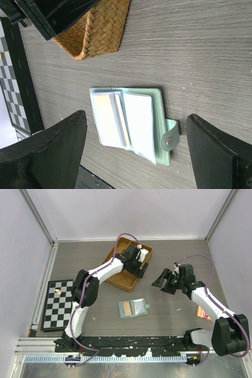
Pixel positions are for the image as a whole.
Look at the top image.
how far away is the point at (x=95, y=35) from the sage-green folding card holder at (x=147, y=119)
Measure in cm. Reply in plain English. Straight-line distance, the sage-green folding card holder at (x=147, y=119) to the point at (x=95, y=35): 12.4 centimetres.
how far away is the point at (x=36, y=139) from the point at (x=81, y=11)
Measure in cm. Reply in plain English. Straight-line distance, the point at (x=81, y=11) to the point at (x=36, y=139): 14.1 centimetres.
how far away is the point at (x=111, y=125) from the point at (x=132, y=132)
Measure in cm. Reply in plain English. Straight-line distance, the point at (x=132, y=132) to the point at (x=111, y=125): 4.3 centimetres.
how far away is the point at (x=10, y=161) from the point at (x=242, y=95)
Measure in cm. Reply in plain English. Straight-line distance, the point at (x=242, y=95) to the point at (x=10, y=161): 19.9 centimetres.
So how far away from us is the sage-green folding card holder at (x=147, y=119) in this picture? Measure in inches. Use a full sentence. In camera coordinates, the sage-green folding card holder at (x=147, y=119) has a depth of 11.3 inches.
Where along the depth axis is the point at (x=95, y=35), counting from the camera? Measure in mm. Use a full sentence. Seen from the camera, the point at (x=95, y=35) lies at a depth of 250 millimetres.
